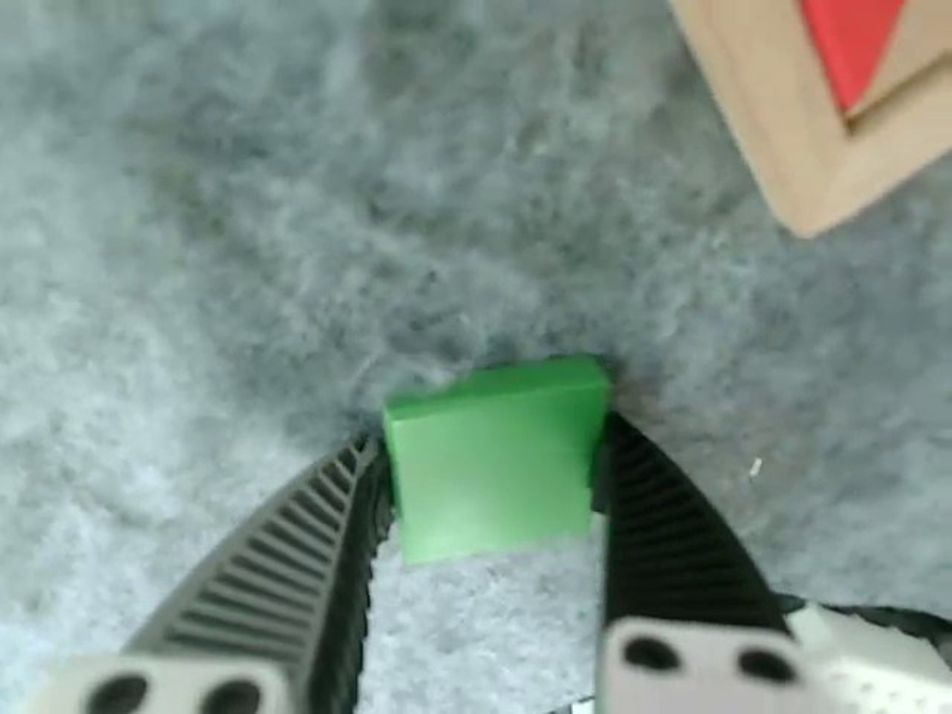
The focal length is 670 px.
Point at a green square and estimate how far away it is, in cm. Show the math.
Pixel: (496, 458)
Endpoints: (393, 476), (600, 442)
Size in the image = sqrt((600 - 393)**2 + (476 - 442)**2) = 210 px
Actual size ~ 3.6 cm
Distance = focal length * actual size / size in the image = 670 * 3.6 / 210 = 11.5 cm
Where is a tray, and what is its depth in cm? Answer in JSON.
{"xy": [772, 119], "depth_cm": 8.4}
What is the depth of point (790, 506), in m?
0.14
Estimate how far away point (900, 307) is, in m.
0.12
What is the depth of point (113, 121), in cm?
8.2
